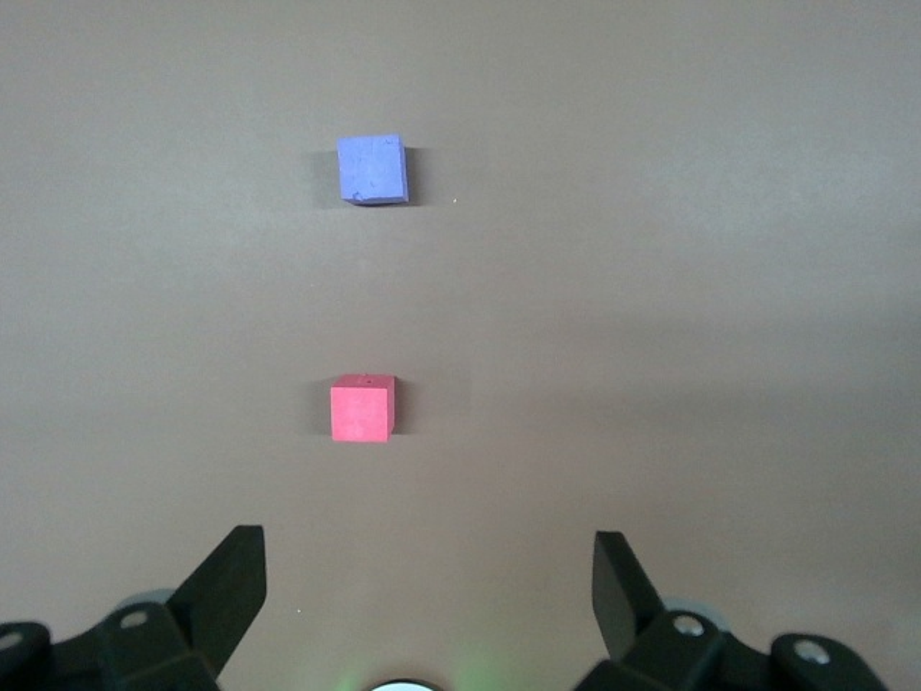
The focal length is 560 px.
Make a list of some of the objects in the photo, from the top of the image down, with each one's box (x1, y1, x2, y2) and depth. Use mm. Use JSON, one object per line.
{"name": "blue cube", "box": [338, 134, 409, 206], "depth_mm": 543}
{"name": "pink cube", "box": [331, 374, 396, 442], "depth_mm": 587}

